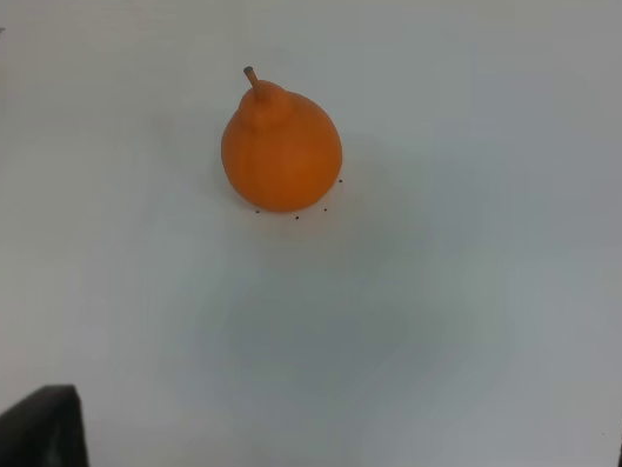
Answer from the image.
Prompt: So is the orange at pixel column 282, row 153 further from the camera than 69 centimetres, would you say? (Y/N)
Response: N.

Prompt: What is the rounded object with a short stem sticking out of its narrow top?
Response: It looks like an orange-coloured fruit, possibly a toy one, shaped like a pear or a tangelo.

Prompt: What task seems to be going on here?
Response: The gripper may be about to pick something up from the pale surface, though no grasp has started yet.

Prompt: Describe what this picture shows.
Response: A single orange fruit-like object with a stem sits on a plain, pale surface with a few tiny dark specks beside it, and dark shapes show at the edges of the view.

